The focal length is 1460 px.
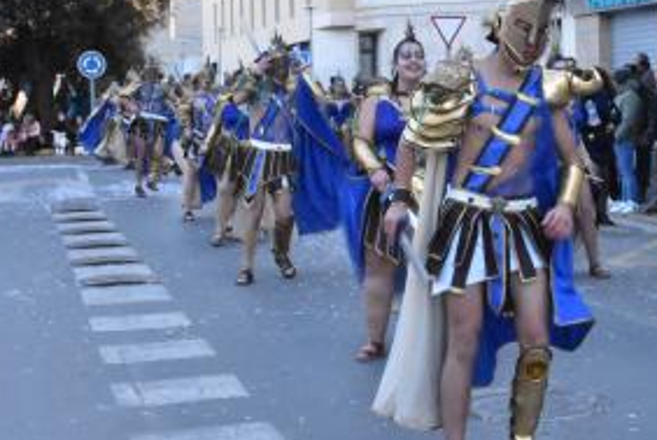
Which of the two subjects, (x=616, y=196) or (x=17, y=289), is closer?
(x=17, y=289)

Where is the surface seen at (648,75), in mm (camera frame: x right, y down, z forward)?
(3881, -1746, 17415)

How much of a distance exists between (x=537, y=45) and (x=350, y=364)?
3.08m

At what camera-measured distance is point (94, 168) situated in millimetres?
30024

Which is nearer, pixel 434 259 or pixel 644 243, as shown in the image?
pixel 434 259

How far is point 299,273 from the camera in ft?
39.4

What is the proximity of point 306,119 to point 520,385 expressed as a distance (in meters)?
6.24

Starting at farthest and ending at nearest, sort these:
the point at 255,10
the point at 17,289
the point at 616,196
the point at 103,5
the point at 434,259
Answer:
1. the point at 255,10
2. the point at 103,5
3. the point at 616,196
4. the point at 17,289
5. the point at 434,259

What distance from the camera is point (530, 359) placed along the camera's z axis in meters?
5.49

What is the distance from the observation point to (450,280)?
544cm

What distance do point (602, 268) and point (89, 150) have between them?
19.5m

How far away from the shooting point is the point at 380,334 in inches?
326

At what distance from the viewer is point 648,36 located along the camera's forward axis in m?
22.3

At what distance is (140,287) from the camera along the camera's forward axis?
11490 mm

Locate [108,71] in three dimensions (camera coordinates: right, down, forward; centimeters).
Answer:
(-675, -460, 4542)

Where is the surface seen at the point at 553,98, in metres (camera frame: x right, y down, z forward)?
(0.85, -0.46, 5.45)

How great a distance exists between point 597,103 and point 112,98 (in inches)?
541

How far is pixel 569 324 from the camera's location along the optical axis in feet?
17.9

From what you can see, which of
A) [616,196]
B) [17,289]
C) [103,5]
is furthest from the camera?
[103,5]

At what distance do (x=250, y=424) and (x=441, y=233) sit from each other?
1.69m

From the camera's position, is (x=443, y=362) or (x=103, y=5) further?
(x=103, y=5)

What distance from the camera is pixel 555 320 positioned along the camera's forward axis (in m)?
5.48

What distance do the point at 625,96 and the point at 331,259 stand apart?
5425 mm
